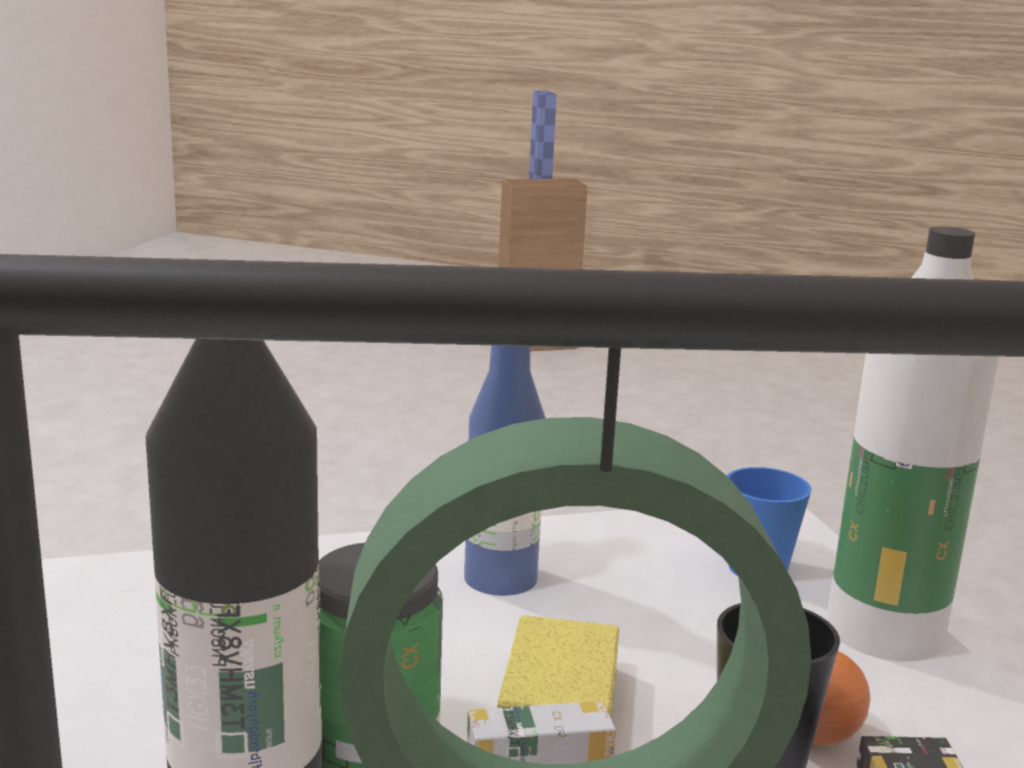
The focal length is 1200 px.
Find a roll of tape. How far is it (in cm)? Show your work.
Pixel: (571, 477)
Edge pixels: (351, 592), (797, 592)
Span in pixels = 797 − 351 = 446 px
Actual span ≈ 8.6 cm
Depth = focal length × actual span ÷ span in pixels = 1200 × 8.6 ÷ 446 = 23.1 cm
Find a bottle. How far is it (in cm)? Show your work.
Pixel: (911, 486)
Edge pixels: (845, 493), (969, 512)
Span in pixels = √((969 − 845)² + (512 − 493)²) = 125 px
Actual span ≈ 8.5 cm
Depth = focal length × actual span ÷ span in pixels = 1200 × 8.5 ÷ 125 = 81.6 cm
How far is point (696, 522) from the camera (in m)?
0.225
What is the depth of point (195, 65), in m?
4.581
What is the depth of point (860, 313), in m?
0.206
